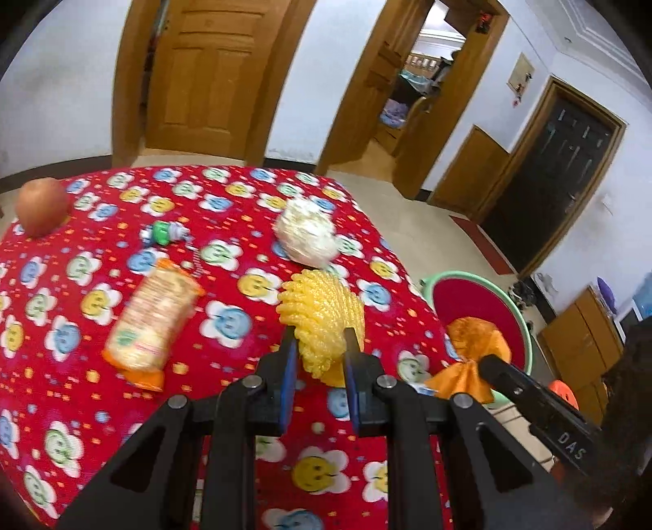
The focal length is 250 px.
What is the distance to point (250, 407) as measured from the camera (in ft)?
0.224

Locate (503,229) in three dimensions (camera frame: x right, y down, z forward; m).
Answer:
(1.900, -0.426, 2.121)

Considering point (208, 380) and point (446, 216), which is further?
point (446, 216)

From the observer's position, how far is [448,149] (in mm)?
1708

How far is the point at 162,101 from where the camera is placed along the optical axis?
3.623ft

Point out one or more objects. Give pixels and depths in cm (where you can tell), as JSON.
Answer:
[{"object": "orange cracker pack", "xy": [152, 314], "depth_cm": 13.8}, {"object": "white crumpled wad", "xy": [308, 232], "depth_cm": 22.5}, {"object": "yellow foam fruit net", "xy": [321, 314]}, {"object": "apple", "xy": [41, 206]}, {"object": "red flowered tablecloth", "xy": [228, 367], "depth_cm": 15.5}]

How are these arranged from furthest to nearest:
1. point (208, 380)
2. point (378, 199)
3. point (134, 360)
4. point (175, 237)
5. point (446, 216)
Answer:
point (446, 216) → point (378, 199) → point (175, 237) → point (208, 380) → point (134, 360)

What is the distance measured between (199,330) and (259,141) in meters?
1.423

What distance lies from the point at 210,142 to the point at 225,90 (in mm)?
374

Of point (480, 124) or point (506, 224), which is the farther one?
point (506, 224)

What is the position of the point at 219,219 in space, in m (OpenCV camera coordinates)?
(-0.112, -0.055, 0.254)

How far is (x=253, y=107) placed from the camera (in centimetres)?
126.9

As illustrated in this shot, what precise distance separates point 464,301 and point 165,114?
187.1cm

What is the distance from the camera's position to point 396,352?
210 millimetres

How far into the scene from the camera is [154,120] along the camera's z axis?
1180 millimetres

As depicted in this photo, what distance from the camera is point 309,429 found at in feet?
0.466

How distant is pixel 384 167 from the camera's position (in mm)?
2430

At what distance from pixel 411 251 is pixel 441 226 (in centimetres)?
68.7
